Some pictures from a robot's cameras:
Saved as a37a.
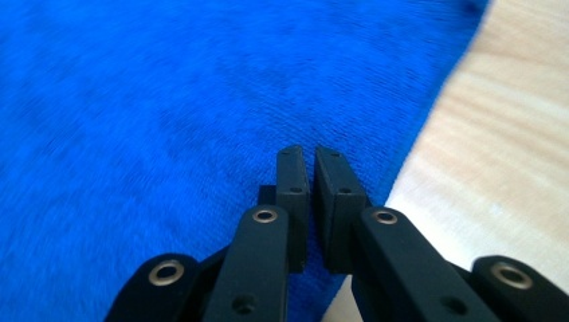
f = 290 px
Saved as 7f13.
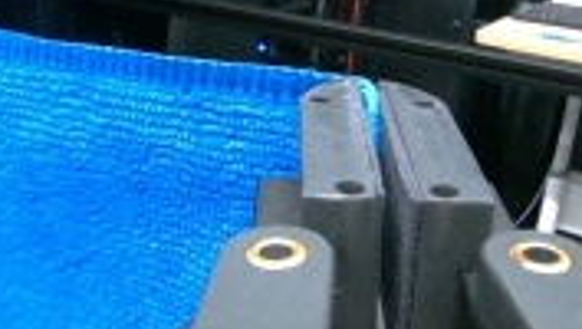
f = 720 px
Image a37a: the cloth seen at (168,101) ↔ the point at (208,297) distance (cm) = 10
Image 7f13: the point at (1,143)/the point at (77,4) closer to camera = point at (1,143)
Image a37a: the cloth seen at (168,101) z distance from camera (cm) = 14
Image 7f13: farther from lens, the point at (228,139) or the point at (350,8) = point at (350,8)
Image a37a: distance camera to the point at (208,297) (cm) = 6
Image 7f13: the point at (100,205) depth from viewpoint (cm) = 17
